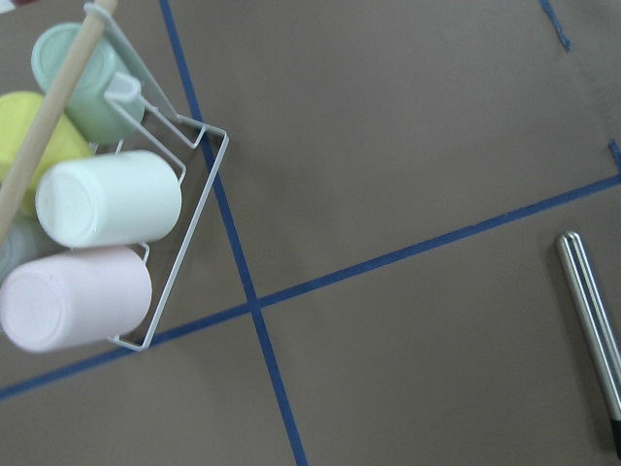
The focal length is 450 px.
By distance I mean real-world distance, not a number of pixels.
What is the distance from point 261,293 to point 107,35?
25.7 centimetres

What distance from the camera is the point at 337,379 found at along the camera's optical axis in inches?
17.04

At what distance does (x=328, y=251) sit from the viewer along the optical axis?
455mm

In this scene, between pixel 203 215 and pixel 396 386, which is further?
pixel 203 215

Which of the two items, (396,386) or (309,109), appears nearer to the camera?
(396,386)

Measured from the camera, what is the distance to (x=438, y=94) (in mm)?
482

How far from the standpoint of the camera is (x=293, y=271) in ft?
1.484

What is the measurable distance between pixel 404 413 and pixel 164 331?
244mm

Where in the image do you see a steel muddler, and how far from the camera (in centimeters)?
[592,320], 42.7 centimeters

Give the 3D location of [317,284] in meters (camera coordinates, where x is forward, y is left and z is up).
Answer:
(0.450, -0.007, -0.049)

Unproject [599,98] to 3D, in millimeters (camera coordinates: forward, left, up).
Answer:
(478, -307, 146)

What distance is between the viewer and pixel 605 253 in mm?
449

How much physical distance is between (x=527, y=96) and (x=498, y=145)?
0.211 ft

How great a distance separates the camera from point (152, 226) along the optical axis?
1.158 ft

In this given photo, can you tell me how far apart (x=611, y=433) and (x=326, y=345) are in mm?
278

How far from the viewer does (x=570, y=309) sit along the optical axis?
0.440 meters

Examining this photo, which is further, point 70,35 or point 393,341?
point 393,341

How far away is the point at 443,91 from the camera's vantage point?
0.483 metres
